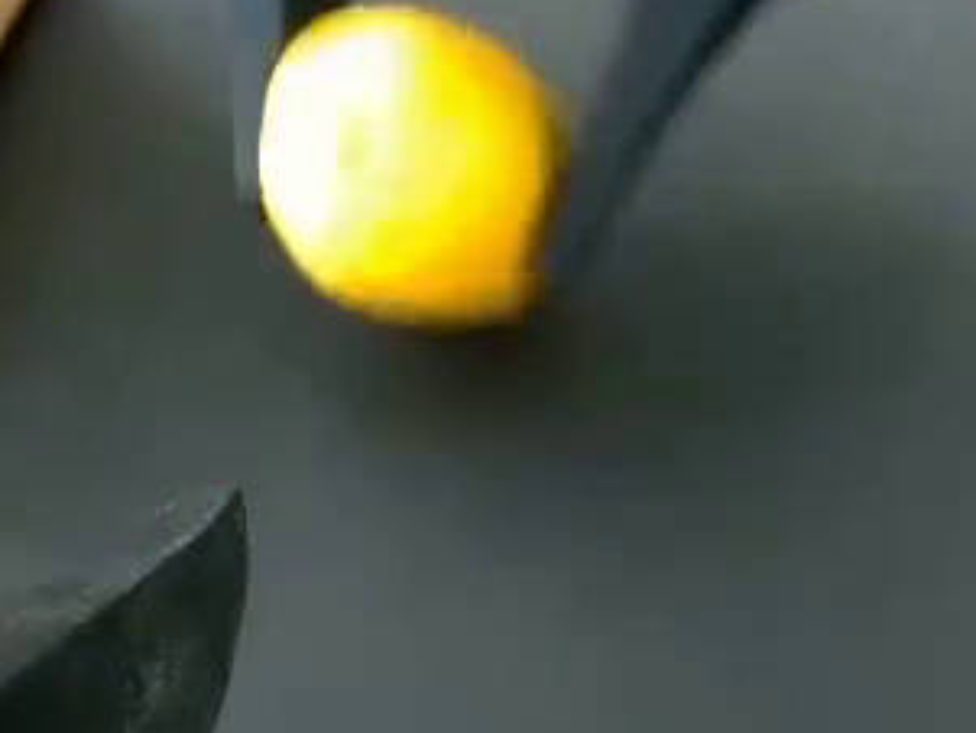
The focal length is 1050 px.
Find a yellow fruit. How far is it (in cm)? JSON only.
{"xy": [406, 131], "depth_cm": 15.1}
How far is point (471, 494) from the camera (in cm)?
19.2
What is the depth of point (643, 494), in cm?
19.0
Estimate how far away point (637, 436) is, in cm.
19.7
